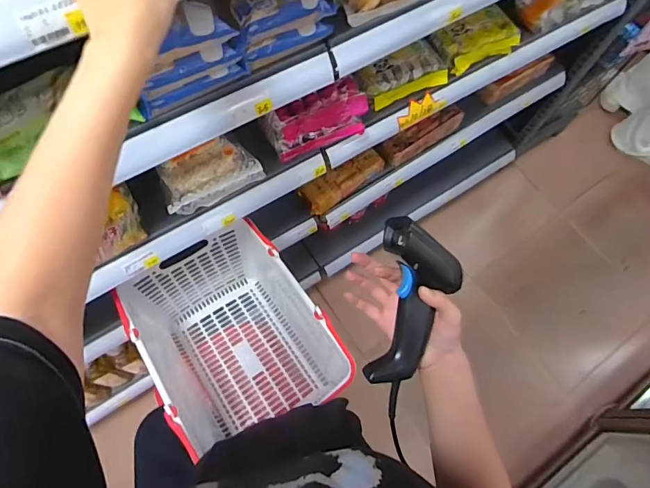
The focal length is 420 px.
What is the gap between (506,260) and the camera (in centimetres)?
171.4

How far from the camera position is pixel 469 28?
892 mm

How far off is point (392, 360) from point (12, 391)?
1.063ft

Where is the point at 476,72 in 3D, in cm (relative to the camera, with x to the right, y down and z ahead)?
(33.6, -38.1, 94.6)

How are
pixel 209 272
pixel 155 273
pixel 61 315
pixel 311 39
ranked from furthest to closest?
pixel 209 272 → pixel 155 273 → pixel 311 39 → pixel 61 315

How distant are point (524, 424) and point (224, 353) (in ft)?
4.153

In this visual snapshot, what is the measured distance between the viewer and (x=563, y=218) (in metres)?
1.751

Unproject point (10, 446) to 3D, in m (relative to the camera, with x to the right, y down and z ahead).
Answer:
(-0.166, 0.107, 0.224)

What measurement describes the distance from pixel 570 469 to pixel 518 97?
1.127 m

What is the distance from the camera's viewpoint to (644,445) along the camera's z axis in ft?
4.006

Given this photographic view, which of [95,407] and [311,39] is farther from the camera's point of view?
[95,407]

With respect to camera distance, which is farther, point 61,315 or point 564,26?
point 564,26

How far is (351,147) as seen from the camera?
844mm

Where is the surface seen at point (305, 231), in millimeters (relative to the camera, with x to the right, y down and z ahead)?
(-48, -31, 1068)

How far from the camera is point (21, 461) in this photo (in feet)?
0.733

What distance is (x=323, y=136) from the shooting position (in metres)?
0.797

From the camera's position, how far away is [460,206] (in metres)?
1.752

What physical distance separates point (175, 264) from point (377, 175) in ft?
1.793

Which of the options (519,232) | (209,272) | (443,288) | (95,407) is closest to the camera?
(443,288)

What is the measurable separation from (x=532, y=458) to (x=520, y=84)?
4.360ft

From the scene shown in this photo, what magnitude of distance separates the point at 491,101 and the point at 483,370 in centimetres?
110.2

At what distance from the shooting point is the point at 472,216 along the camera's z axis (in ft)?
5.715
